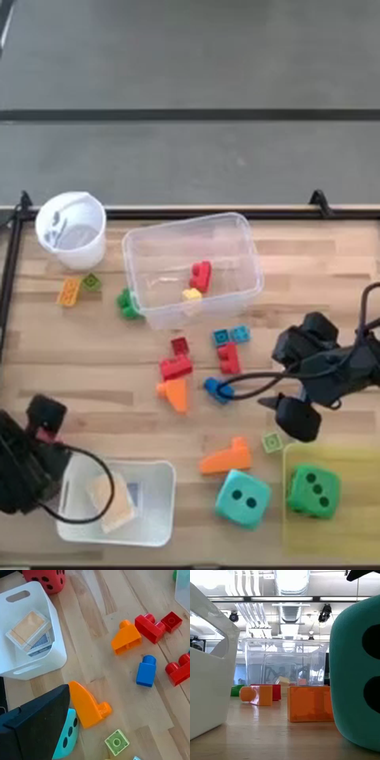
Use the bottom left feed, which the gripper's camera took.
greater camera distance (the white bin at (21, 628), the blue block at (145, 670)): white bin
